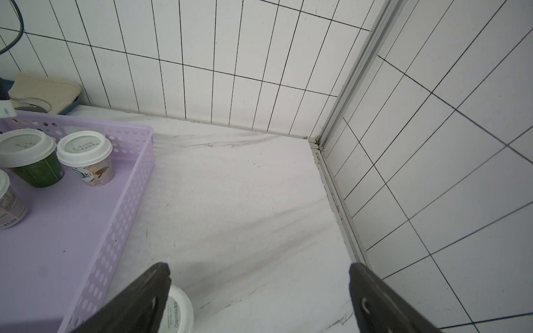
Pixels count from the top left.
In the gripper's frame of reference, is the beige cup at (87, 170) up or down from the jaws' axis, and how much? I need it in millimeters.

You'd move 60 mm down.

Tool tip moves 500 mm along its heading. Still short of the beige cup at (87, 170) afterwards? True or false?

false

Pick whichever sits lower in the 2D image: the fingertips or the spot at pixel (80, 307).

The spot at pixel (80, 307) is lower in the 2D image.

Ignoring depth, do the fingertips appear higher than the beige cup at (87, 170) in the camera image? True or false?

False.

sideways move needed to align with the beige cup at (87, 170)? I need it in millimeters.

About 296 mm left, I think.

